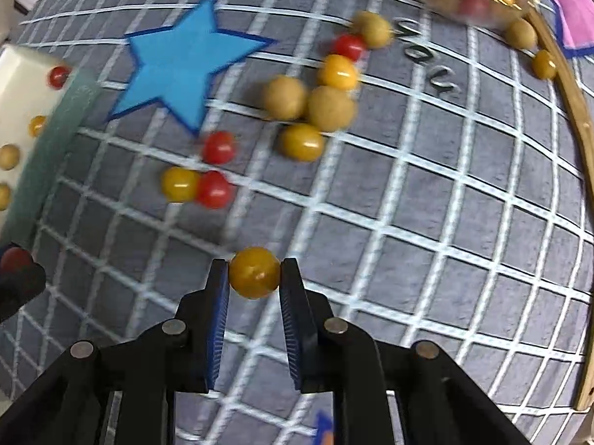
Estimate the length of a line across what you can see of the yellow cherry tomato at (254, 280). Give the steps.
True span ≈ 2.2 cm
Edge pixels: (254, 247), (254, 299)
Apparent span = 299 - 247 = 52 px
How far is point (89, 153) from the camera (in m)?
0.209
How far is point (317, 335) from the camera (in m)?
0.077
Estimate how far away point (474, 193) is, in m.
0.142
